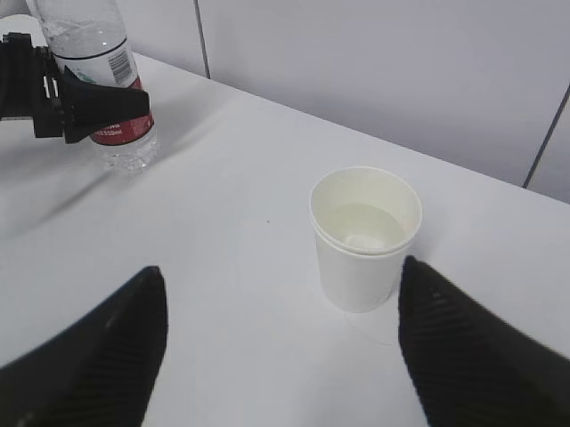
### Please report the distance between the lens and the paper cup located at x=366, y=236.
Around 35.4 centimetres

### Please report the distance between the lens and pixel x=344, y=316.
Around 32.8 centimetres

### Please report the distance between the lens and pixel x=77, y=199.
Around 43.1 centimetres

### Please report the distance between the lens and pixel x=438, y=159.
Around 45.0 centimetres

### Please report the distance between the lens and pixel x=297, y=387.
Around 29.3 centimetres

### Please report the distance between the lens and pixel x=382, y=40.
Around 44.0 centimetres

